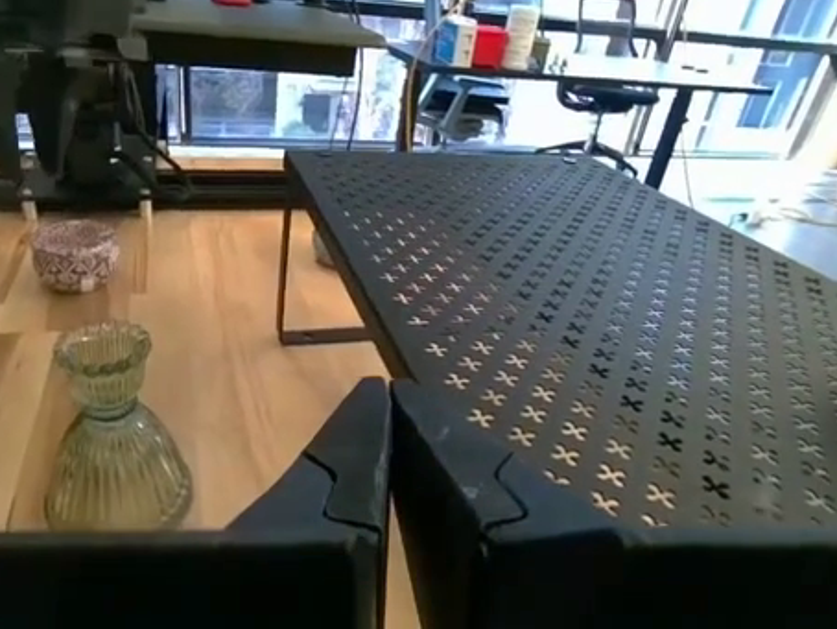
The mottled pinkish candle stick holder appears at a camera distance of 441 mm.
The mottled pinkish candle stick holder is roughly 59 mm across.
